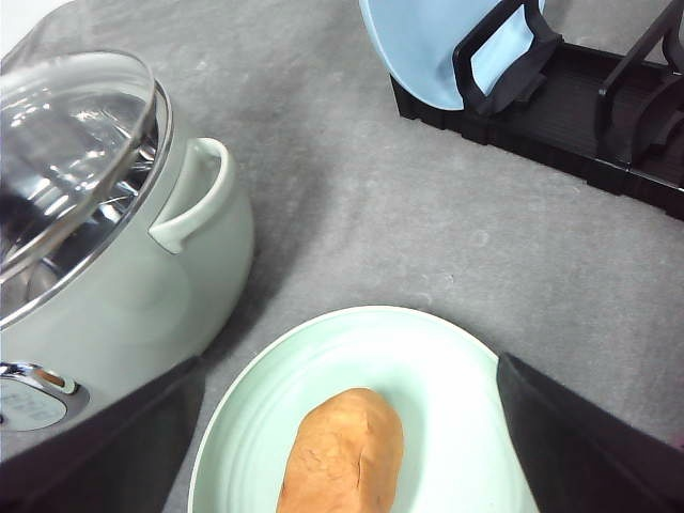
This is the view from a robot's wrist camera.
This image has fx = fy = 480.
Estimate the distance between the camera and the black dish rack located at column 557, row 118. I need it in inches.
Answer:
15.1 inches from the camera.
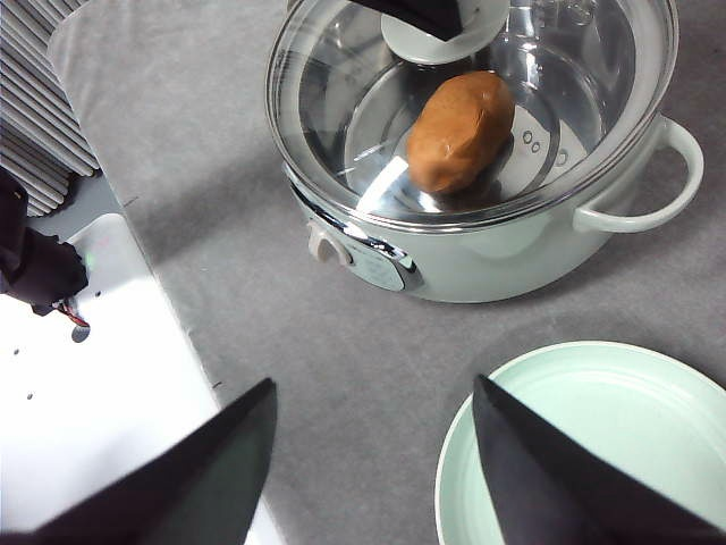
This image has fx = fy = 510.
Estimate the distance between the camera and point column 642, row 118. I need it in inches.
Answer:
10.4 inches from the camera.
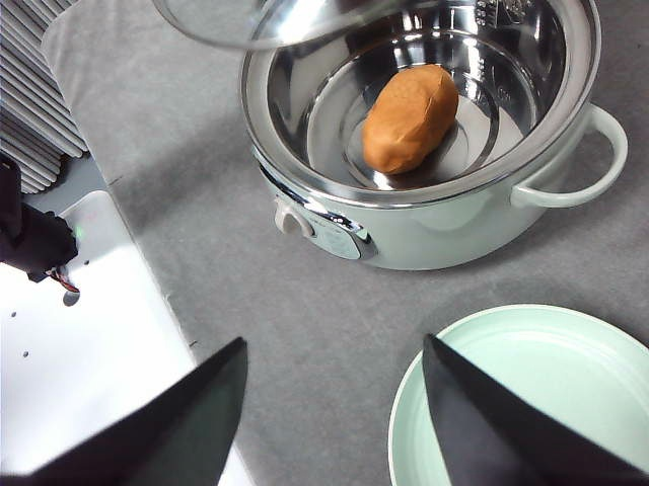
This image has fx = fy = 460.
Estimate the distance between the camera and the potato located at column 411, row 118. I need it in inches.
Answer:
12.9 inches from the camera.
